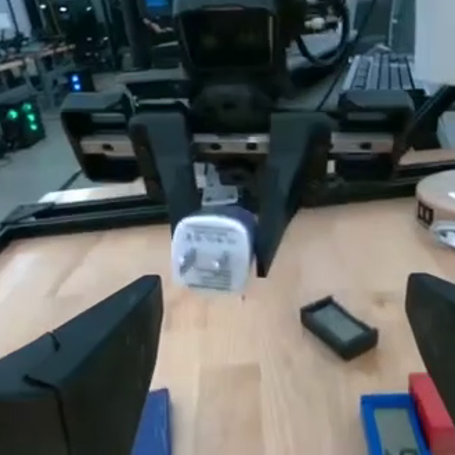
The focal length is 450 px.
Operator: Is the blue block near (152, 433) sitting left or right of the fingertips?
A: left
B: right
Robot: A
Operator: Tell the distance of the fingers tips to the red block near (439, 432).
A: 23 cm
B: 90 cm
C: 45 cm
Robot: A
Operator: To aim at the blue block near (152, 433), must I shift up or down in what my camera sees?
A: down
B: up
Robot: A
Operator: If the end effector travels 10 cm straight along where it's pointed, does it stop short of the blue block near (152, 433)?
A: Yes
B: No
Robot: A
